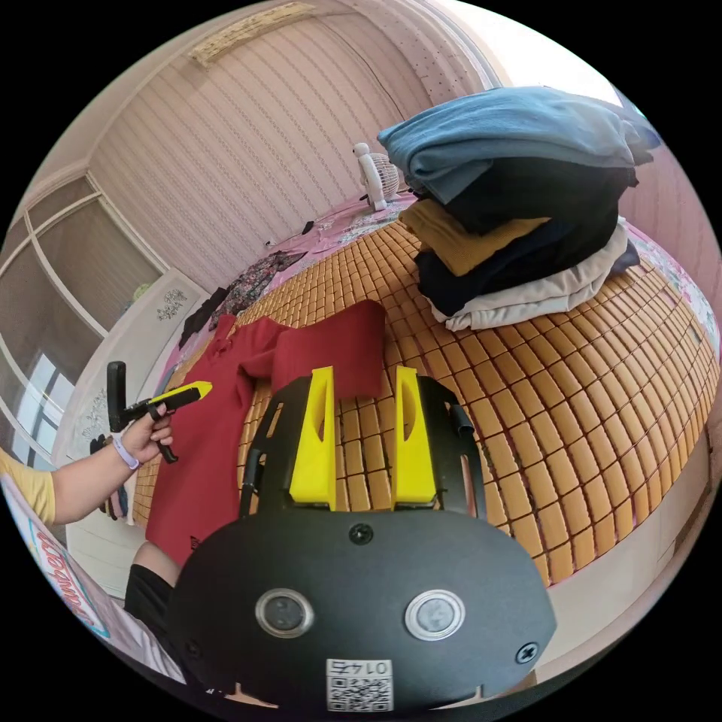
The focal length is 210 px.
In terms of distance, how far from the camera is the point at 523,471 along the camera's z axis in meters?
0.135

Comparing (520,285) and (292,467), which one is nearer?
(292,467)

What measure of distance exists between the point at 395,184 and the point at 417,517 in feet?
3.375

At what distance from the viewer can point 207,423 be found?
1.321 ft

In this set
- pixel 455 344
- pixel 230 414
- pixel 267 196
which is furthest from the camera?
pixel 267 196

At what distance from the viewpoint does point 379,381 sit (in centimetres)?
25.4

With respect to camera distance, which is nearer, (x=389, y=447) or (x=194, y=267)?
(x=389, y=447)

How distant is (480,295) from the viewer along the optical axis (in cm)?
21.4

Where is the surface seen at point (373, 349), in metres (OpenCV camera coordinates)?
(0.014, -0.024, 0.271)

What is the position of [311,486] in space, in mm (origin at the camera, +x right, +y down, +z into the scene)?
(-16, 38, 60)

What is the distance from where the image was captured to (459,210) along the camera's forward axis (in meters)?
0.138

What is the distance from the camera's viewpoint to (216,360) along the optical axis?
1.908 ft

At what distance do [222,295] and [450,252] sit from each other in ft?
5.169

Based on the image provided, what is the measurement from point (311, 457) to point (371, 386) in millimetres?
186

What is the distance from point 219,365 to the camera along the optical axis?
545mm

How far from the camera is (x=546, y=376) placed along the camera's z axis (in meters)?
0.164

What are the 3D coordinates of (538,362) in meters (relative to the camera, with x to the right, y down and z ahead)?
(0.185, -0.006, 0.175)

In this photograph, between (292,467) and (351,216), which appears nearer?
(292,467)

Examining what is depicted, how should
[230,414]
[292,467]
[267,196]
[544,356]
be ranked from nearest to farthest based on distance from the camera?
[292,467] → [544,356] → [230,414] → [267,196]

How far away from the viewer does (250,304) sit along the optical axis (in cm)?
76.8

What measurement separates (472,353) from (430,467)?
193 mm

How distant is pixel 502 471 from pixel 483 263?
191 mm

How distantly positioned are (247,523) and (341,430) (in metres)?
0.205
